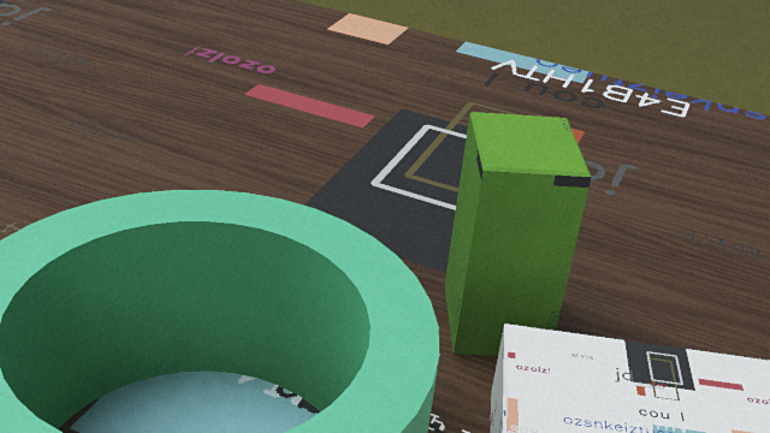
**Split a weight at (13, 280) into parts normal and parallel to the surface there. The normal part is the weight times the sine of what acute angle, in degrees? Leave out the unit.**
90

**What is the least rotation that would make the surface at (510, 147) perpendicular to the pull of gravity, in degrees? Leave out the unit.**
0

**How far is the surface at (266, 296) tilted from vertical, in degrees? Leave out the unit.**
0

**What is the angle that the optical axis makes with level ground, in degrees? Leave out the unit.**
32

